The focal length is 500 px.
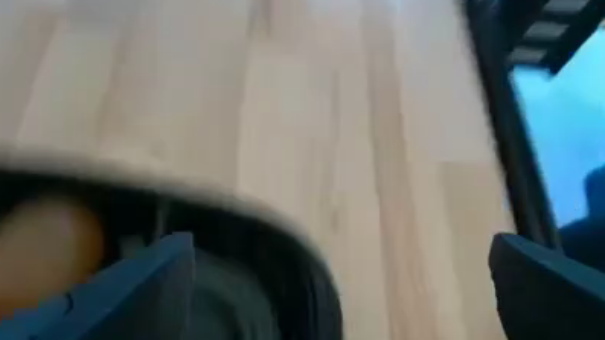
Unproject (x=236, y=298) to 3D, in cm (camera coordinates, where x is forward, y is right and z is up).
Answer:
(27.3, -3.7, -7.1)

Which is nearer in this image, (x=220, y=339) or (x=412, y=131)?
(x=220, y=339)

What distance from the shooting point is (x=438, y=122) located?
1.313ft

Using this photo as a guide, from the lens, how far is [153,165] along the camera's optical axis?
32.6 centimetres

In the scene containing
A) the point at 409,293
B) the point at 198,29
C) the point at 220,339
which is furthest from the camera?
the point at 198,29

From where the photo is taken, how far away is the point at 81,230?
24.9 centimetres

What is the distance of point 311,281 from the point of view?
0.829ft

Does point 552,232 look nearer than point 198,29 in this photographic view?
Yes

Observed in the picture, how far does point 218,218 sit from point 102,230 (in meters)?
0.062

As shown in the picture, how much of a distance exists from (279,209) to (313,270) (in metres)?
0.078

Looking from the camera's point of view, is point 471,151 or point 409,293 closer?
point 409,293

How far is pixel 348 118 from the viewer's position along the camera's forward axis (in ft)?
1.260

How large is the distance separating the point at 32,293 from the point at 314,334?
0.436 feet

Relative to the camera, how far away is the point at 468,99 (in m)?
0.423

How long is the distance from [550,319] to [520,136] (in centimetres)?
35.2

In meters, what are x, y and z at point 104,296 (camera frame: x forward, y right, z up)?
(0.076, -0.031, -0.020)

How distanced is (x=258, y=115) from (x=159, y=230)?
0.138 meters

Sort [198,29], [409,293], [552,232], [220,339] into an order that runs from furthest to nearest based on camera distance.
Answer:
[198,29] > [552,232] > [409,293] > [220,339]

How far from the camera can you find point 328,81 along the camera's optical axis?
0.403 meters

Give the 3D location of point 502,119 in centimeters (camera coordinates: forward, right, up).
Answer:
(41.4, 16.5, 4.2)

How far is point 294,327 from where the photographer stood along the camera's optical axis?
257mm

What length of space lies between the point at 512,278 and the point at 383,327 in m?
0.211

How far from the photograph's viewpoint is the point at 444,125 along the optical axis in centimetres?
39.9
